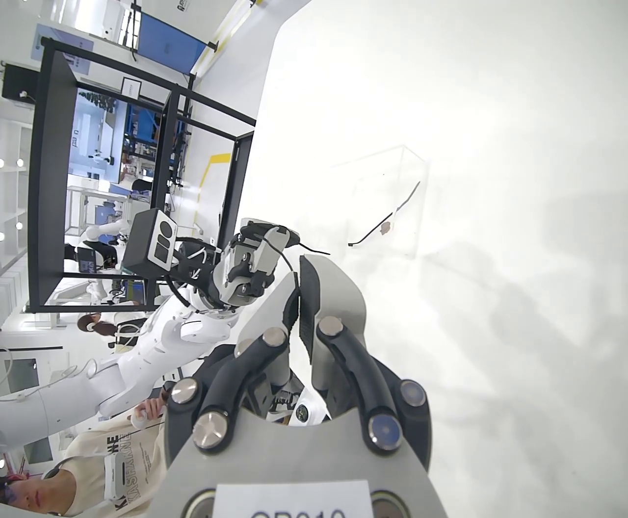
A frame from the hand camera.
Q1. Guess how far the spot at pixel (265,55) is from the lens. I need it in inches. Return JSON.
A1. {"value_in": 80.6}

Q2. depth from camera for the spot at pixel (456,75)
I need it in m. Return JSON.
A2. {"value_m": 0.201}

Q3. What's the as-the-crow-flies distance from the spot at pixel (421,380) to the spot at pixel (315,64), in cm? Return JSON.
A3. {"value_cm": 47.8}

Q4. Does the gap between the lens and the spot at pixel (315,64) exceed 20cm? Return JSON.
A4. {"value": true}

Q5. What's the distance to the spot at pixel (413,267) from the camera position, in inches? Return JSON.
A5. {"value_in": 8.8}

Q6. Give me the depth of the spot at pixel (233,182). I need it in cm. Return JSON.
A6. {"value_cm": 123.7}

